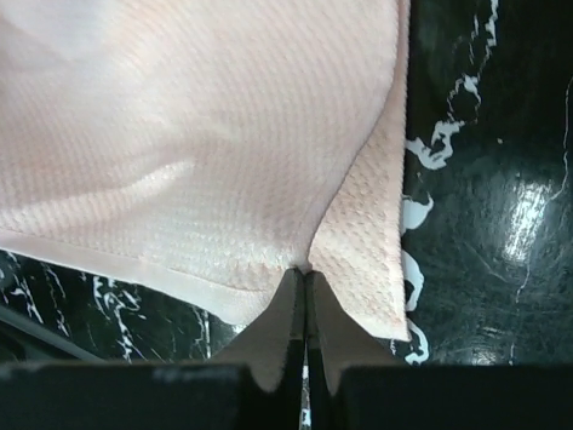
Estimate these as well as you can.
i need the depth for the point at x=320, y=261
~229 mm
the depth at the point at x=43, y=269?
~394 mm
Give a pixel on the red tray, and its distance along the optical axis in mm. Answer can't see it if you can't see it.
can't see it
